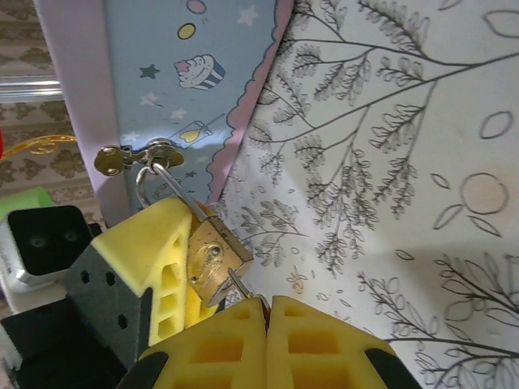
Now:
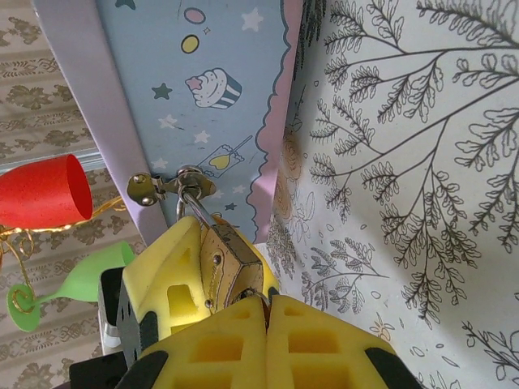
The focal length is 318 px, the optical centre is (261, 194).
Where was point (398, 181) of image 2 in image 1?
[324, 153]
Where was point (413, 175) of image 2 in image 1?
[336, 150]
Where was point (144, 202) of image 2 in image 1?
moved
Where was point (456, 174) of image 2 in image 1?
[370, 153]
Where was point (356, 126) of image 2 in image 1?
[295, 99]
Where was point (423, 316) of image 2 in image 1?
[330, 268]
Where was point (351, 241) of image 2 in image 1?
[279, 202]
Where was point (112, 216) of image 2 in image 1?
[25, 159]
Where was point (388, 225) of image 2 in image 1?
[312, 191]
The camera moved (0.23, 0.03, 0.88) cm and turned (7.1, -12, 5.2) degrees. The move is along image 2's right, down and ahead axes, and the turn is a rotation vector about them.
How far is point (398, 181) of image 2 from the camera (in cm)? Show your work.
Match in image 1: (324, 153)
Lens distortion: small
Corrected for the turn = (324, 153) rotated by (-7.1, 12, -5.2) degrees = (394, 182)
Shift in x = 394 - 398 = -4 px, too small to triangulate
Depth by eye ≈ 9.5 cm
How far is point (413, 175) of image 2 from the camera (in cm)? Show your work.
Match in image 1: (336, 150)
Lens distortion: small
Corrected for the turn = (336, 150) rotated by (-7.1, 12, -5.2) degrees = (407, 178)
Shift in x = 407 - 413 = -6 px, too small to triangulate
Depth by eye ≈ 8.8 cm
